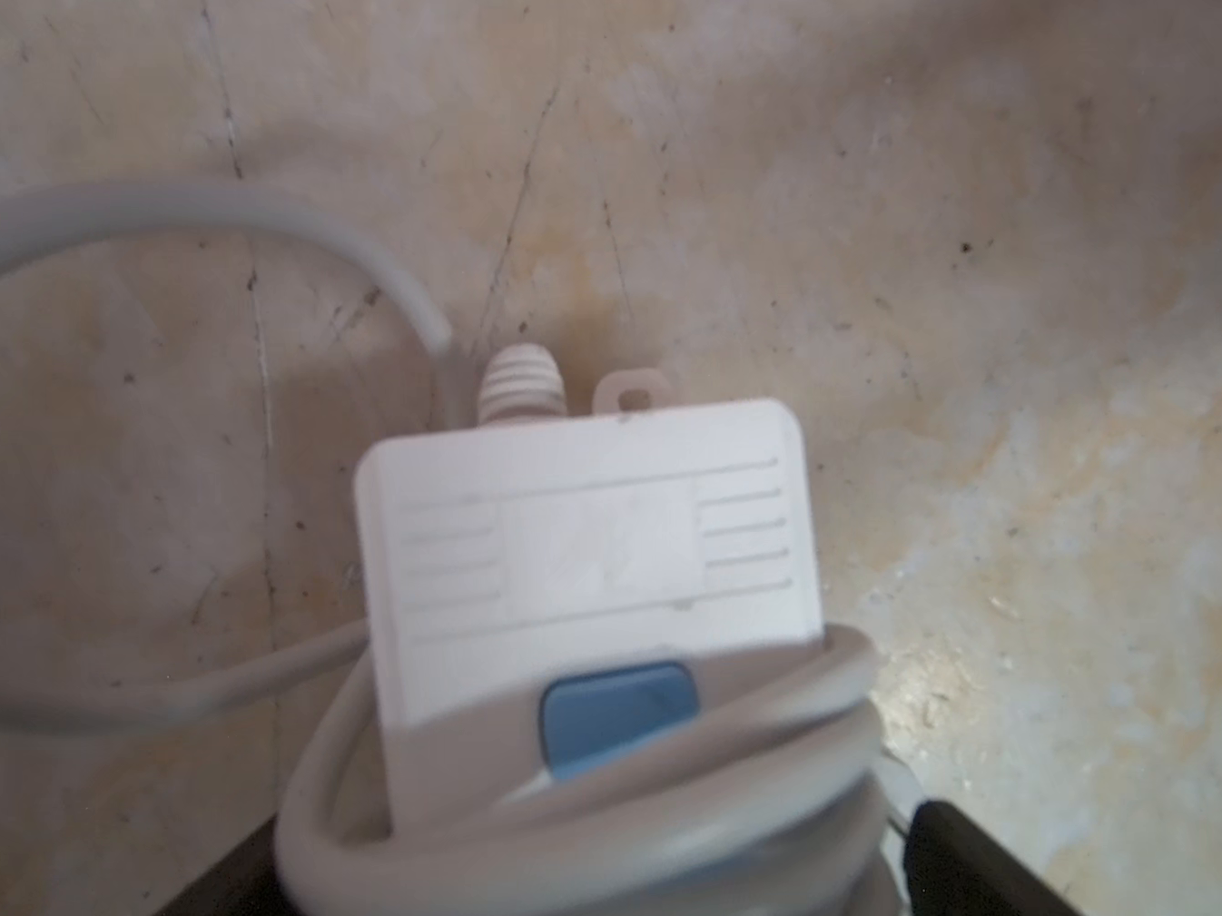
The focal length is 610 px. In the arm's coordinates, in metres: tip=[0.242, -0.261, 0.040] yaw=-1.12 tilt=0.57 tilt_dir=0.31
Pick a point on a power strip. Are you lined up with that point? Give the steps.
Power strip: pixel (583, 534)
Spot straight below the gripper: (599, 764)
Gap right in the image ≈ -0.006 m
Gap up in the image ≈ 0.043 m
Image right, in the arm's axes = (cos(yaw), sin(yaw)) = (cos(-1.12), sin(-1.12)) = (0.436, -0.900)
Image up, in the arm's axes = (-sin(yaw), cos(yaw)) = (0.900, 0.436)
Move = gap right * image right + gap up * image up = -0.006 * (0.436, -0.900) + 0.043 * (0.900, 0.436) = (0.036, 0.024) m
Target = tip + move = (0.242, -0.261) + (0.036, 0.024) = (0.278, -0.237) m
Length of the move = sqrt(0.036^2 + 0.024^2) = 0.043 m
Lined up (within 0.02 m)? 0.043 >= 0.02, so no
